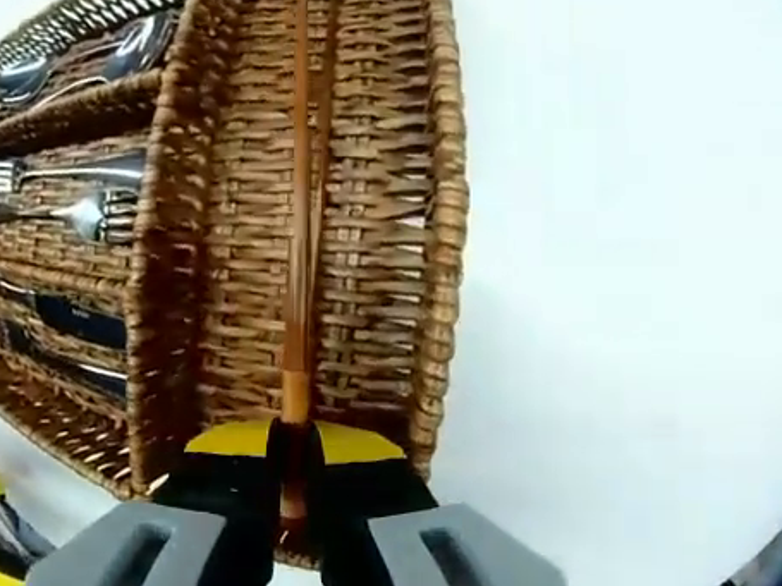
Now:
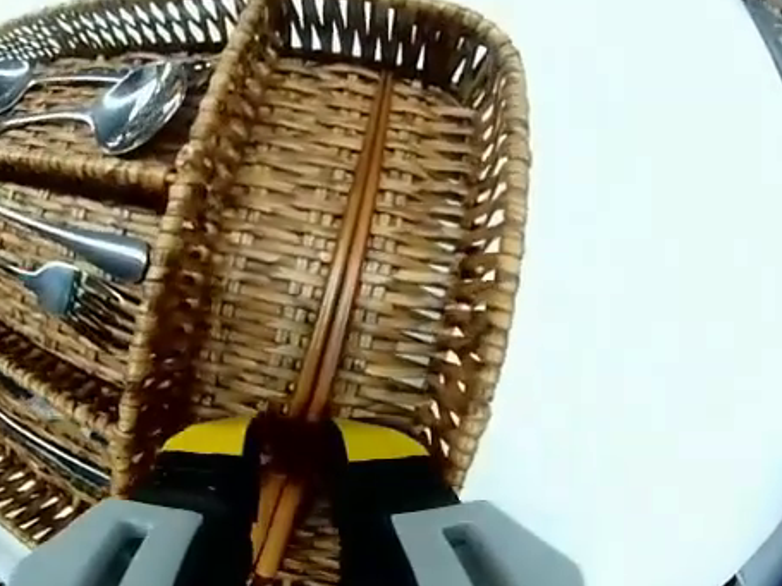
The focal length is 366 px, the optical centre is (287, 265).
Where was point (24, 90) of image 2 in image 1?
[46, 77]
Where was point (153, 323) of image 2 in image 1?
[157, 179]
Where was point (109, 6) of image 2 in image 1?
out of view
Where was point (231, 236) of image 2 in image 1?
[229, 126]
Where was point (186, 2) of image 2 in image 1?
out of view
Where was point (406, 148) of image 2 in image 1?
[366, 27]
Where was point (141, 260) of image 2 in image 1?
hidden
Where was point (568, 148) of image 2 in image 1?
[527, 6]
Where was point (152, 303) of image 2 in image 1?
[154, 162]
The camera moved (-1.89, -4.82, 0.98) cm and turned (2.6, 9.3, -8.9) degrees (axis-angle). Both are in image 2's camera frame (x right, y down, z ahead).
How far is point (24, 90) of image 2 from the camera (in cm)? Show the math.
Same point in image 1: (46, 77)
Lens distortion: too large to triangulate
Estimated depth ≈ 16.9 cm
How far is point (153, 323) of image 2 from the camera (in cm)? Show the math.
Same point in image 1: (157, 179)
Lens distortion: too large to triangulate
Estimated depth ≈ 9.8 cm
